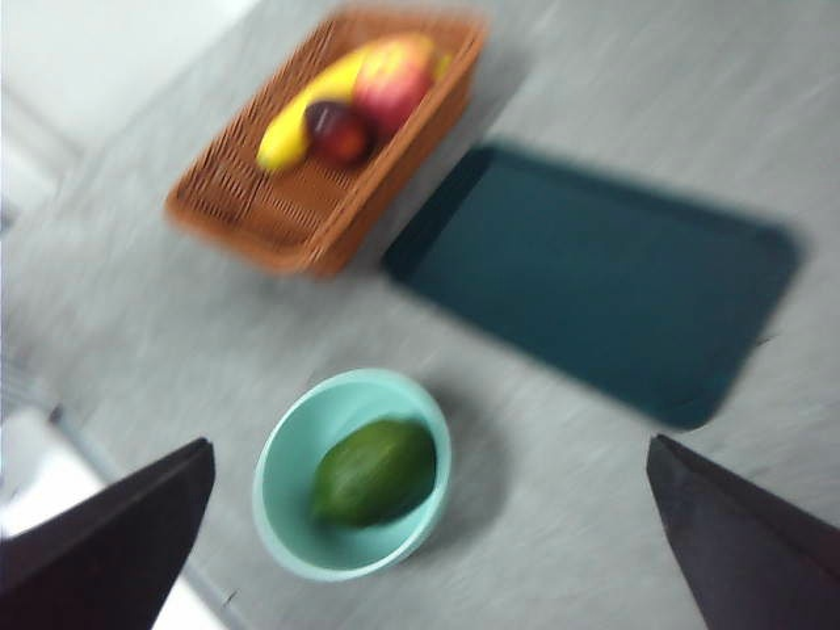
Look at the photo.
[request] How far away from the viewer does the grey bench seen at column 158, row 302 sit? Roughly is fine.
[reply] I'd estimate 22 inches.
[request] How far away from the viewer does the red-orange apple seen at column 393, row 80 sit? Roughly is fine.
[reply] I'd estimate 20 inches.
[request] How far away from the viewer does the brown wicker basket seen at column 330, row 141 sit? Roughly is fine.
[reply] I'd estimate 20 inches.
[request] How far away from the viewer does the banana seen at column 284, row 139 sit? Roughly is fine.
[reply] I'd estimate 22 inches.
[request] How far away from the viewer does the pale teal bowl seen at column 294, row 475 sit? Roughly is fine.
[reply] I'd estimate 15 inches.
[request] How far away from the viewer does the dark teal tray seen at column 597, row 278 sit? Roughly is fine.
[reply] I'd estimate 17 inches.
